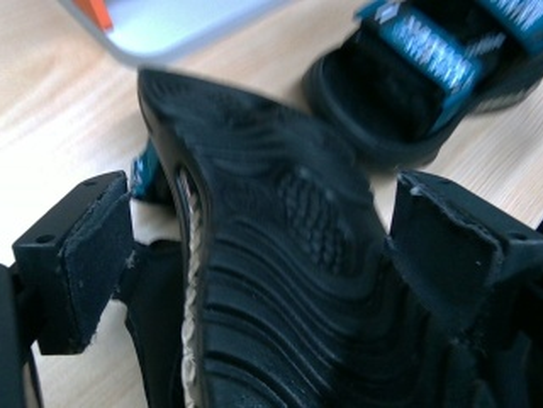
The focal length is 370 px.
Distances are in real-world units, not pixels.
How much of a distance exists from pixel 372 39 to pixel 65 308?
6.94 inches

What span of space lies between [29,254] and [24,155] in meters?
0.127

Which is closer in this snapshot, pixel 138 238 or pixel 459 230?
pixel 459 230

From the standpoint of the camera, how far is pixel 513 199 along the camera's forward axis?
21.8 cm

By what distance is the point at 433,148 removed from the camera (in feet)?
0.639

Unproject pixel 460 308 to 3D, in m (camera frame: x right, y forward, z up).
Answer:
(0.040, 0.082, -0.022)

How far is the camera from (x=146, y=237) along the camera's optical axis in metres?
0.162

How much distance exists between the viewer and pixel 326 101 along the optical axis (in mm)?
189

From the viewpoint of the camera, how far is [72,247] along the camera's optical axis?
0.224ft

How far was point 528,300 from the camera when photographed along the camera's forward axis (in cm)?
7.5

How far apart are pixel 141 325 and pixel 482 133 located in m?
0.224

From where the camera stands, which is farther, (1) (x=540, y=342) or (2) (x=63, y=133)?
(2) (x=63, y=133)

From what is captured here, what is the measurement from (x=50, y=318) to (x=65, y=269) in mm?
12

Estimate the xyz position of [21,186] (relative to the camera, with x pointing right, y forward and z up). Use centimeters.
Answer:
(-11.5, 15.8, 0.8)

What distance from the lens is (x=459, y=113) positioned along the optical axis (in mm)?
190

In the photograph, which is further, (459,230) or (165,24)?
(165,24)

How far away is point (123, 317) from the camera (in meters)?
0.140
